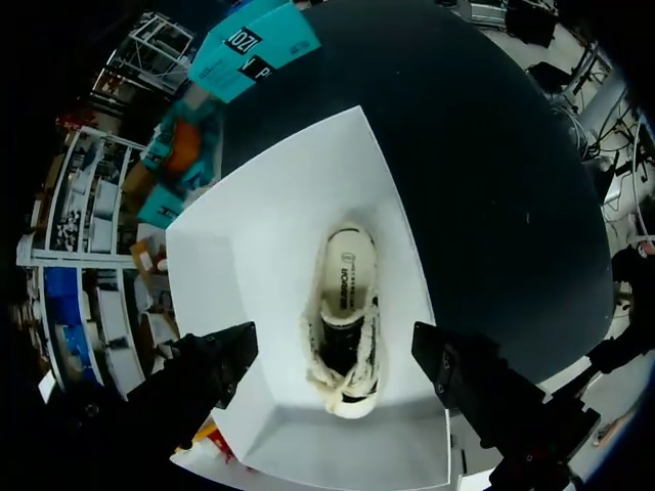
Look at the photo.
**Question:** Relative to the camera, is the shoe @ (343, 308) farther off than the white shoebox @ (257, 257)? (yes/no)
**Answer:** no

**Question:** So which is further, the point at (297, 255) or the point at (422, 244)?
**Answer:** the point at (297, 255)

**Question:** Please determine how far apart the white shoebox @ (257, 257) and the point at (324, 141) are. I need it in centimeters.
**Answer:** around 22.9cm

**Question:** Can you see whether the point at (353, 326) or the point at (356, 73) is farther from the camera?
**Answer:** the point at (356, 73)

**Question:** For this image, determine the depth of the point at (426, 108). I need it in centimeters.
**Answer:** around 25.4cm

